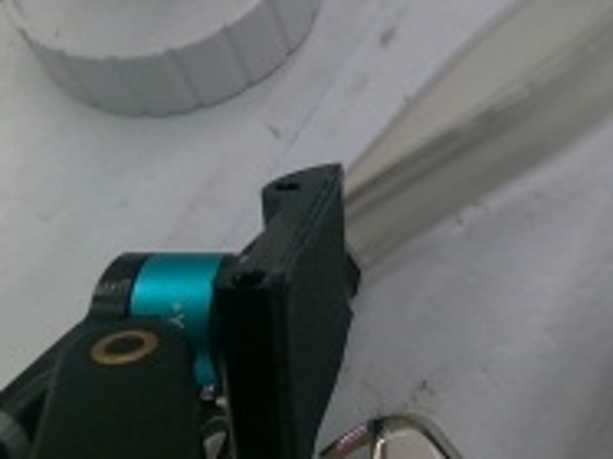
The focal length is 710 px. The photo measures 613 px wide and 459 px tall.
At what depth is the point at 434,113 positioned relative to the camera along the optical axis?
0.348 ft

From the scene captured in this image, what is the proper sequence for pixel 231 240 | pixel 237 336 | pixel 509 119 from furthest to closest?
pixel 231 240 → pixel 509 119 → pixel 237 336

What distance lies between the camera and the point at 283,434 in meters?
0.07

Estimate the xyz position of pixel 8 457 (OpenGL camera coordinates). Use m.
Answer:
(-0.026, -0.020, -0.070)

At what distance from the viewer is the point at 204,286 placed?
77 millimetres

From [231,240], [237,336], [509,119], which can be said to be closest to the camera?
[237,336]

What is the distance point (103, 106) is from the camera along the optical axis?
144mm

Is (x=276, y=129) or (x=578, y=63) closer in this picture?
(x=578, y=63)

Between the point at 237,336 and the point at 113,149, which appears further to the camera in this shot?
the point at 113,149

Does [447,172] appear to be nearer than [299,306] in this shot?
No

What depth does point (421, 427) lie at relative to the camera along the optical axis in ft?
0.30

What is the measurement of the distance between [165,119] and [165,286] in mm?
70

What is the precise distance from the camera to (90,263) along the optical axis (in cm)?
13.1

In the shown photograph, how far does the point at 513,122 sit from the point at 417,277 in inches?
1.20

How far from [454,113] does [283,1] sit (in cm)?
4.8

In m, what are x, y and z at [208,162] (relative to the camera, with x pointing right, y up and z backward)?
(-0.017, 0.012, -0.136)

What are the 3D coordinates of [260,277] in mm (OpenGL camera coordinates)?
(-4, -5, -73)

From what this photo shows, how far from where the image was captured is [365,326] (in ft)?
0.38

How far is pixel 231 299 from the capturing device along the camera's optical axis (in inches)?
2.84

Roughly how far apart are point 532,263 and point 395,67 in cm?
4.8

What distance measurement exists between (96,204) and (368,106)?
5.2 centimetres

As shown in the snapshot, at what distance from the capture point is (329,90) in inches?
5.41
